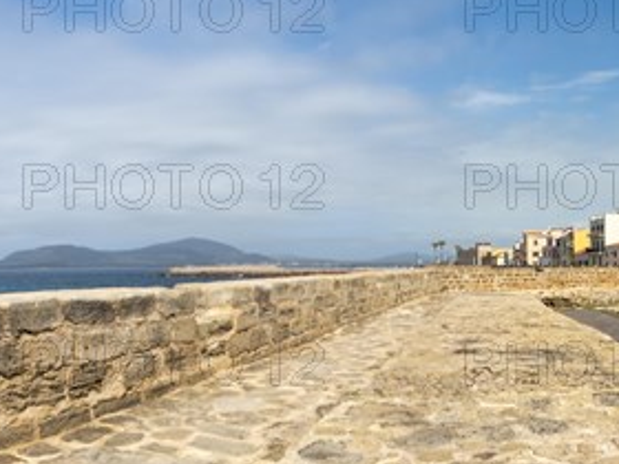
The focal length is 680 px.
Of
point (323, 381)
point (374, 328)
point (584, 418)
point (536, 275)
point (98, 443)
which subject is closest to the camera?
point (98, 443)

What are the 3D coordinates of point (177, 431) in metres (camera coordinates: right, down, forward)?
(-0.87, 1.31, 4.39)

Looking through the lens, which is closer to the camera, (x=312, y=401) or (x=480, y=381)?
(x=312, y=401)

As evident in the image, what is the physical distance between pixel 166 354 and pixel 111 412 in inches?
30.1

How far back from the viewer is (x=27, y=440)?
4005 mm

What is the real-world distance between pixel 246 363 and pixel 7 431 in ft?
9.98

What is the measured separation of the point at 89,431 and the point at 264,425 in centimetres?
117

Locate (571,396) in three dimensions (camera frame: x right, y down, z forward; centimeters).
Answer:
(213, 135, 586)

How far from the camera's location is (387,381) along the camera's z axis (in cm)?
628

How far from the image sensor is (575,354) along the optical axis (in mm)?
8247

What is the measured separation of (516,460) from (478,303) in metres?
13.7

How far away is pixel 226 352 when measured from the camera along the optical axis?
20.6 feet

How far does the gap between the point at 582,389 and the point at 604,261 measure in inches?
3130

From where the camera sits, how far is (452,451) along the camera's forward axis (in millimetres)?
4275

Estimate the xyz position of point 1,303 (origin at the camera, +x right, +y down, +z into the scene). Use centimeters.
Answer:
(-184, 43, 389)

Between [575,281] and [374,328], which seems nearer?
[374,328]

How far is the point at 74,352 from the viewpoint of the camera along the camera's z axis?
4.39 meters

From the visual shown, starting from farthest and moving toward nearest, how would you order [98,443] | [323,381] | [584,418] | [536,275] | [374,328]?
[536,275]
[374,328]
[323,381]
[584,418]
[98,443]

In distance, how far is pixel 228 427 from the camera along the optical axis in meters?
4.54

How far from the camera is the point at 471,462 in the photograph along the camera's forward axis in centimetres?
410

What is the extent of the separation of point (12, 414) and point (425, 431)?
2.65 m

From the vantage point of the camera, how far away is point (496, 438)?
4.57 meters

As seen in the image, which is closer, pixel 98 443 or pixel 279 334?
pixel 98 443
